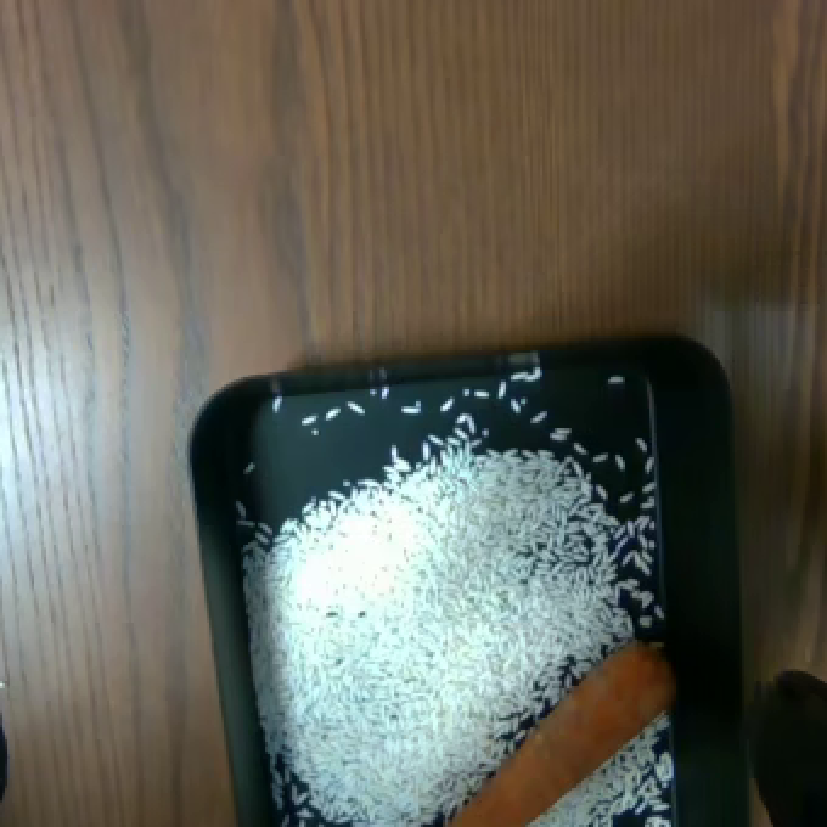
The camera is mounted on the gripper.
Measured from the fingertips, the carrot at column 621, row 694 is 23.5 cm away.
The forward distance from the fingertips along the approach axis to the black tray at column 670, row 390 is 21.0 cm.
Laterally, the black tray lies away from the gripper tips by 11.5 cm right.
